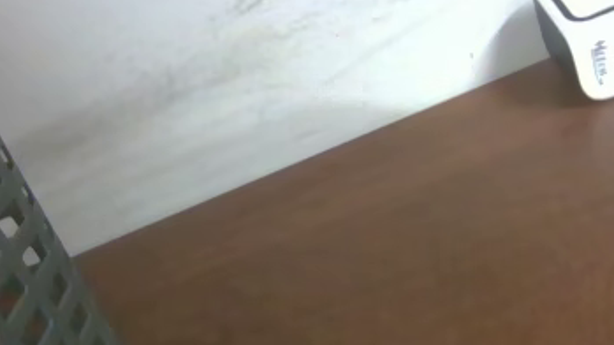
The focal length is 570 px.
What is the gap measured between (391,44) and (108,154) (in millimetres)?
327

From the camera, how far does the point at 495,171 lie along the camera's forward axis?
45.5cm

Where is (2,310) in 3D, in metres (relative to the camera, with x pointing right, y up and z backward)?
(-0.149, -0.068, -0.274)

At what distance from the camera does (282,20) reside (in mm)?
580

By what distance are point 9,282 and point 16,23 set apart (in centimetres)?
39.0

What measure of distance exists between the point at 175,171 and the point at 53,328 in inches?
14.17

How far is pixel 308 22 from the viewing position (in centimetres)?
58.1

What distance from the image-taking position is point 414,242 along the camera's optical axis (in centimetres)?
41.8

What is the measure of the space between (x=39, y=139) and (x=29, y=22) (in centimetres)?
12.5

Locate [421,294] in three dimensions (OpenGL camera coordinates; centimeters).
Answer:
(7.4, -8.0, -36.5)

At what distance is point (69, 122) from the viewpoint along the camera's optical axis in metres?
0.623

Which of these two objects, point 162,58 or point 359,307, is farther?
point 162,58

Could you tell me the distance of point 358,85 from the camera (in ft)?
1.991

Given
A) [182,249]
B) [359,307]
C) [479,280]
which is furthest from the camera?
[182,249]

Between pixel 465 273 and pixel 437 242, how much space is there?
0.044 metres

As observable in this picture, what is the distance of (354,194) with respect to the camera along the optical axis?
521 millimetres

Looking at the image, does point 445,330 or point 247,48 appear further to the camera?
point 247,48

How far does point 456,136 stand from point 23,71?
1.450 feet

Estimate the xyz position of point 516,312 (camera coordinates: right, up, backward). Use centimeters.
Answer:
(11.9, -8.0, -31.8)

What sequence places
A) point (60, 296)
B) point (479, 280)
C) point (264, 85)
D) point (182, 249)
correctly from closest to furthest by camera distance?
point (60, 296), point (479, 280), point (182, 249), point (264, 85)

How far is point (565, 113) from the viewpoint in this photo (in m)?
0.489

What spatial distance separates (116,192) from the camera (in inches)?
25.81

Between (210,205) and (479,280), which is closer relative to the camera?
(479,280)
